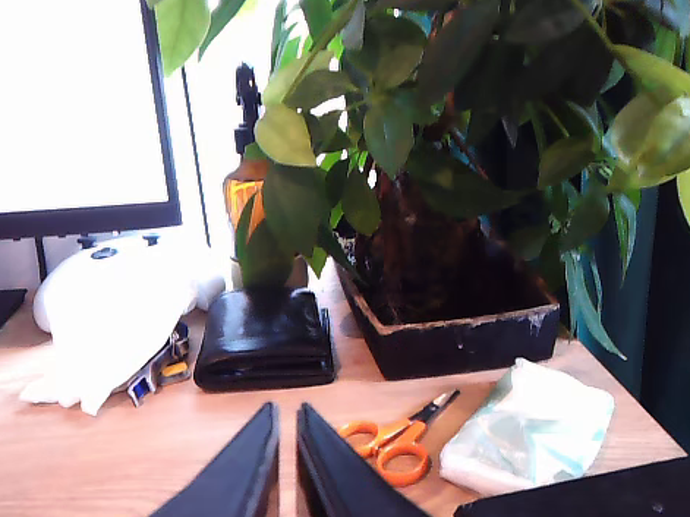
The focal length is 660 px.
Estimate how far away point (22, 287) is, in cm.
64.5
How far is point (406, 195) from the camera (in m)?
0.464
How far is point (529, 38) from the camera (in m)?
0.342
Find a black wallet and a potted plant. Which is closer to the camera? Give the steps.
Black wallet: at (268, 339), depth ≈ 45.5 cm
Potted plant: at (545, 41), depth ≈ 34.7 cm
Compare the depths: 34.7 < 45.5
Closer: potted plant
